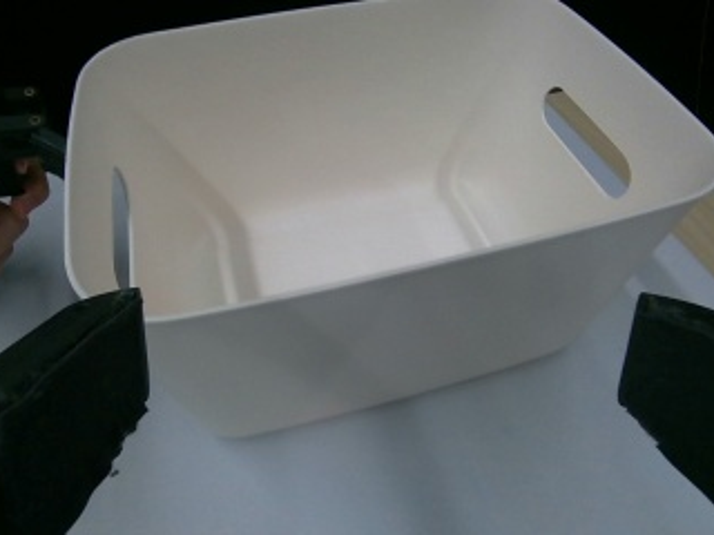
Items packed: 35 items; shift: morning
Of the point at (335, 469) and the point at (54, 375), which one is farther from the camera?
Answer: The point at (335, 469).
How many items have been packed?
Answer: 35 items
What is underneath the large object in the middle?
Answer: A plain pale grey-blue surface
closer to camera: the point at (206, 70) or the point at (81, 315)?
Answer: The point at (81, 315).
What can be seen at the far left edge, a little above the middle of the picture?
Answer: Part of a person's hand
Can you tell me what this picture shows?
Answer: An empty white plastic bin with cut-out handles stands on a pale surface, with two dark gripper fingers in front and part of a person's hand to the side.
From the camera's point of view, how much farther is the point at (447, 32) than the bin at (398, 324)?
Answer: 10.4 centimeters.
